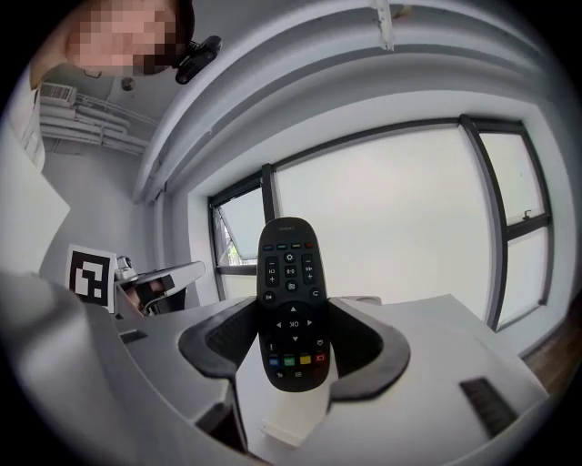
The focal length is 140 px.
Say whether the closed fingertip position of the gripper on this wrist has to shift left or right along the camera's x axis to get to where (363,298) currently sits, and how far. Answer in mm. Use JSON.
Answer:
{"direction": "right", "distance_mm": 262}

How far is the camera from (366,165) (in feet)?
2.743

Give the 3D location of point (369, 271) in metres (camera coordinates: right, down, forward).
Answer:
(0.508, 0.266, 0.828)

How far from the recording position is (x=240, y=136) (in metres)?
0.909

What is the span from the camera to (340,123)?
2.319 ft

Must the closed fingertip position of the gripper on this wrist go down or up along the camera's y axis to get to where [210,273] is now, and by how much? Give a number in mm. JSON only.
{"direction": "down", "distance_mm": 420}

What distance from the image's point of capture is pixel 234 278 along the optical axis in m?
1.399

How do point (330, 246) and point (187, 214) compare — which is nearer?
point (330, 246)

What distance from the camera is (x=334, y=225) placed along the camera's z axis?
3.083 feet

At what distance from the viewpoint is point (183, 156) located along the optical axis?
3.011 ft

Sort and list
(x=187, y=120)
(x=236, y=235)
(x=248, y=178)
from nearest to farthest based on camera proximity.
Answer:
1. (x=187, y=120)
2. (x=248, y=178)
3. (x=236, y=235)

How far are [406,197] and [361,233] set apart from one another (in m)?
0.384

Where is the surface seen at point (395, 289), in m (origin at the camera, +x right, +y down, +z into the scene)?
(0.673, 0.385, 0.748)

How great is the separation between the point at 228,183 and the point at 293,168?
698 mm

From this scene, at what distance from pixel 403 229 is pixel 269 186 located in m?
1.018

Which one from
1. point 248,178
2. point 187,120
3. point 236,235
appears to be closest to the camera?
point 187,120

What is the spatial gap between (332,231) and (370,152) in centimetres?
63.6

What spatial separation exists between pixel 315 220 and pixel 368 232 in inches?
15.07

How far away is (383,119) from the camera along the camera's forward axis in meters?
0.653

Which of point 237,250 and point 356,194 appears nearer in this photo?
point 356,194

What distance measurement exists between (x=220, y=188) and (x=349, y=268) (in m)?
1.482

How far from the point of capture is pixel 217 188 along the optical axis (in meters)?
1.358

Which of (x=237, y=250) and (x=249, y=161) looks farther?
(x=237, y=250)

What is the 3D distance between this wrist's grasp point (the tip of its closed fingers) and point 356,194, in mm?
933

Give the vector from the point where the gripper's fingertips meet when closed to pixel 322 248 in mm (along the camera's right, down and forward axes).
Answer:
(217, 65, 870)

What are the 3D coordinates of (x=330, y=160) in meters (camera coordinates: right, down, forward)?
(0.280, -0.536, 0.950)

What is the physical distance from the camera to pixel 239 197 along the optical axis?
1.318 meters
